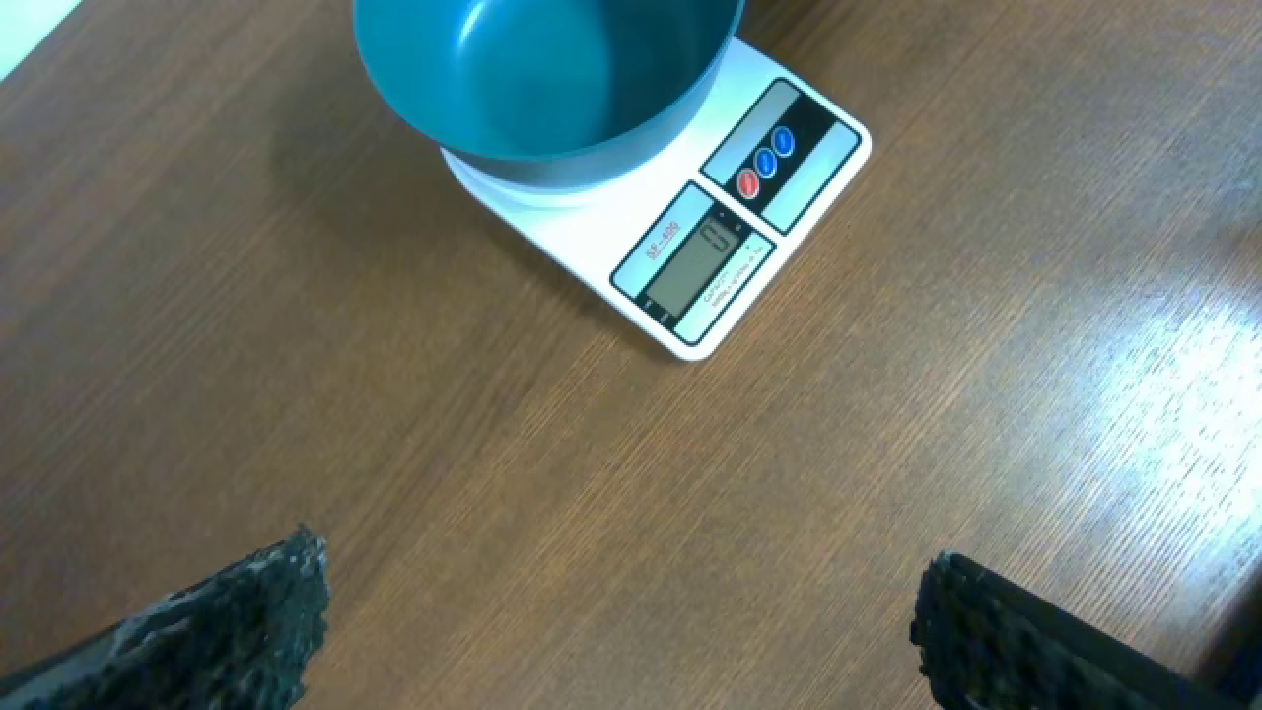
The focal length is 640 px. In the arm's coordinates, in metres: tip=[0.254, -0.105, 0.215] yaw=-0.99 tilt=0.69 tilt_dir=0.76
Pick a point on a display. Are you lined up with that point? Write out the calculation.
Display: at (712, 243)
Where the gripper would land if lowered straight down: (696, 527)
Error right in the image ≈ 0.012 m
Error up in the image ≈ 0.138 m
Image right, in the arm's axes = (cos(yaw), sin(yaw)) = (cos(-0.99), sin(-0.99)) = (0.549, -0.836)
Image up, in the arm's axes = (-sin(yaw), cos(yaw)) = (0.836, 0.549)
Move = error right × image right + error up × image up = 0.012 × (0.549, -0.836) + 0.138 × (0.836, 0.549) = (0.122, 0.066) m
Goal = tip + move = (0.254, -0.105) + (0.122, 0.066) = (0.376, -0.039) m
Distance to move = √(0.122² + 0.066²) = 0.139 m
Lined up (within 0.02 m)? 0.139 ≥ 0.02, so no
